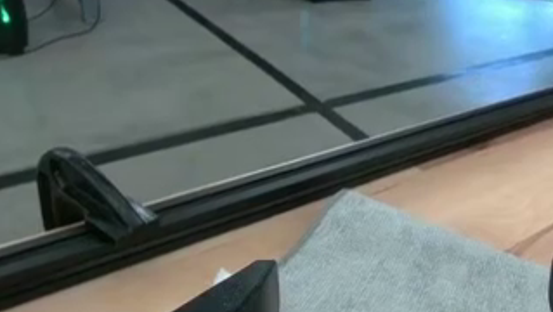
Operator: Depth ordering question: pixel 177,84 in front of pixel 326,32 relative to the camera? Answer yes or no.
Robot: yes
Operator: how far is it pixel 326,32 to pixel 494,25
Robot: 1.14 m
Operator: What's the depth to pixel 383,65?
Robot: 2.65 m
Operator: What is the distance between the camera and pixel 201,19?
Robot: 2.94 m
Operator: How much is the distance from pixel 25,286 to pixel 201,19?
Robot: 2.78 m
